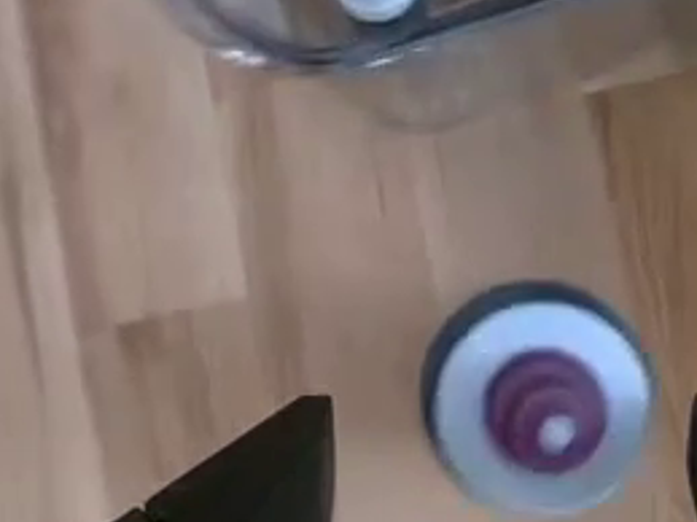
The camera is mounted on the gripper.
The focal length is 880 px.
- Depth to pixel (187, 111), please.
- 218 millimeters
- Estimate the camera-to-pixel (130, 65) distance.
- 221 millimeters
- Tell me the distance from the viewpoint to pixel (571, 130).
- 202 millimeters
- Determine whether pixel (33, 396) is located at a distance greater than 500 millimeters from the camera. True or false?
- False
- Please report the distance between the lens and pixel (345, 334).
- 206 millimeters
